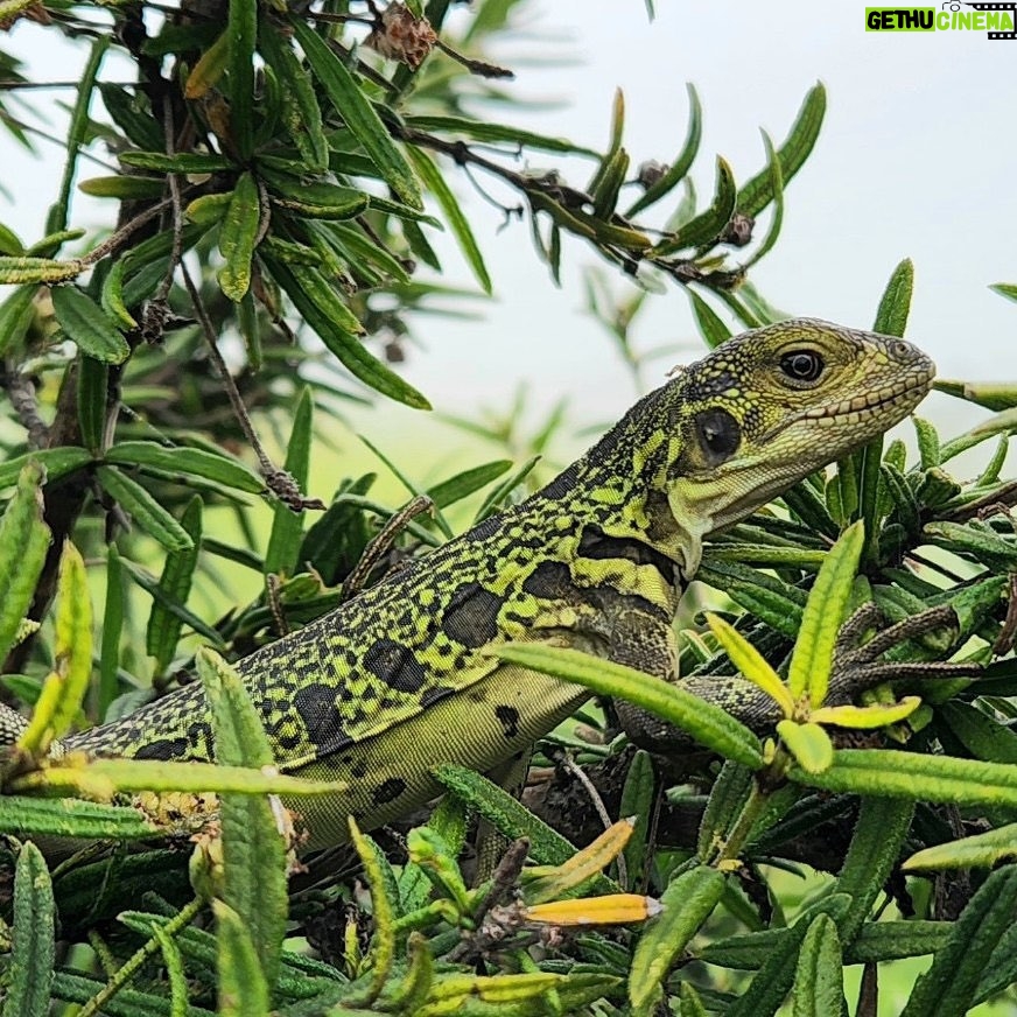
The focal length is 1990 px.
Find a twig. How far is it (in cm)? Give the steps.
Location: (240, 411)
Edges: (180, 264), (296, 511)
Span in the image = √((296 − 180)² + (511 − 264)²) = 273 px
Physical span ≈ 5.6 cm
Distance = focal length × physical span ÷ span in the image = 1990 × 5.6 ÷ 273 = 40.8 cm
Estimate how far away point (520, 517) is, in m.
0.448
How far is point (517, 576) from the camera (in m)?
0.436
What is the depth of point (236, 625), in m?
0.467
